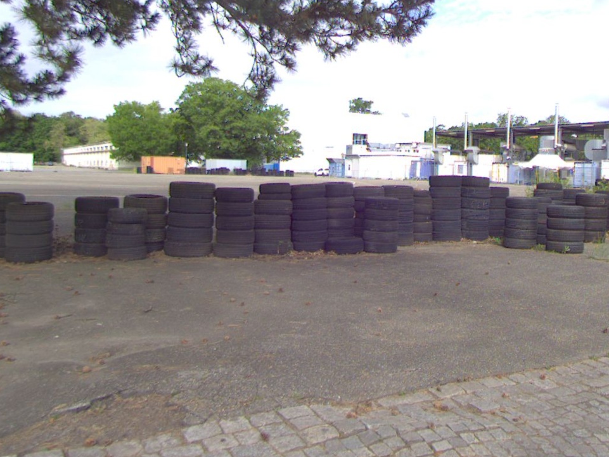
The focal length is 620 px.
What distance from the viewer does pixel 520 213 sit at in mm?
11490

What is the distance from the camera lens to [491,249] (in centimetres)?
1084

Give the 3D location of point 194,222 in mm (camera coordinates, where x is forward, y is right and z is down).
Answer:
(10337, -1756, -111)

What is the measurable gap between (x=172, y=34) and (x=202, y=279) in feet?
9.36

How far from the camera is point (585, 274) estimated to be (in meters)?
8.54

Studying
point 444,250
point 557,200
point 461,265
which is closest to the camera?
point 461,265

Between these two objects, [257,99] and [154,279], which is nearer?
[257,99]

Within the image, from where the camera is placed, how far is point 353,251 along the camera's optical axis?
10.4 metres

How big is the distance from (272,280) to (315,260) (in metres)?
1.78

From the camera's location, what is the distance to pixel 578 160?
2478 inches

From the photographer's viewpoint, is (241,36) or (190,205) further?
(190,205)

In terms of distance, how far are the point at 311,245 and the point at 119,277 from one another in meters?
3.80

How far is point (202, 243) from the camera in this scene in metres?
10.4

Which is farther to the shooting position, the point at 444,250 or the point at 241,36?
the point at 444,250

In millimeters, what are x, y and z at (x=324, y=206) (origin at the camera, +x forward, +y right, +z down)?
(11381, 371, -394)

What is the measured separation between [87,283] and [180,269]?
129cm

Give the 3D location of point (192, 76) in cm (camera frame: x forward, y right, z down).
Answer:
(672, -118, -157)

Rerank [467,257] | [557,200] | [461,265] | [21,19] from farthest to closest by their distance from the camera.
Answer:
1. [557,200]
2. [467,257]
3. [461,265]
4. [21,19]

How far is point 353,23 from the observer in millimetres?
6109

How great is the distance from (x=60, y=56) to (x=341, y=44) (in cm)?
260

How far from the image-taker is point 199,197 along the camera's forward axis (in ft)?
33.8

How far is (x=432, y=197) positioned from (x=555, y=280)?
4765 millimetres

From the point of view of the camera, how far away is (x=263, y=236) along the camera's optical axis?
35.1ft
